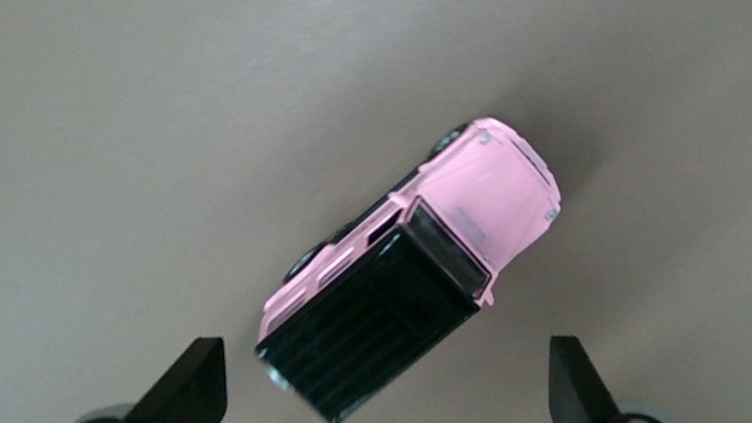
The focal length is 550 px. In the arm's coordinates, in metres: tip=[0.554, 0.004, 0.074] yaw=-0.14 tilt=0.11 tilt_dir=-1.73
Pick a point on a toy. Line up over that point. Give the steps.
Toy: at (388, 287)
Going straight down, the gripper lands at: (392, 306)
Gap right in the picture ≈ -0.001 m
Gap up in the picture ≈ 0.007 m
Picture right, in the arm's axes = (cos(yaw), sin(yaw)) = (cos(-0.14), sin(-0.14)) = (0.990, -0.140)
Picture up, in the arm's axes = (-sin(yaw), cos(yaw)) = (0.140, 0.990)
Move = gap right · picture right + gap up · picture up = -0.001 · (0.990, -0.140) + 0.007 · (0.140, 0.990) = (0.000, 0.007) m
Goal = tip + move = (0.554, 0.004) + (0.000, 0.007) = (0.554, 0.011) m
Distance to move = √(0.000² + 0.007²) = 0.007 m
Lined up before moving (within 0.02 m)? 0.007 < 0.02, so yes
